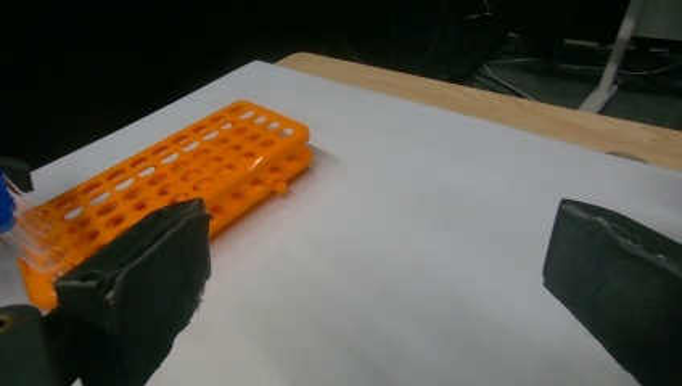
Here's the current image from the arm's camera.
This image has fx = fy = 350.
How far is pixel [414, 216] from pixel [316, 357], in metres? 0.137 meters.
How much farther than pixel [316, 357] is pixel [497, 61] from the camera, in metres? 1.619 meters.
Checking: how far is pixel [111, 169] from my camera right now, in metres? 0.329 meters.
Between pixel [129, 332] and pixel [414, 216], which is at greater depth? Pixel [414, 216].
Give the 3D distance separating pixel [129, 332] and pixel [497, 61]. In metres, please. 2.105 meters.
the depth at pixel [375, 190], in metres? 0.325 meters.
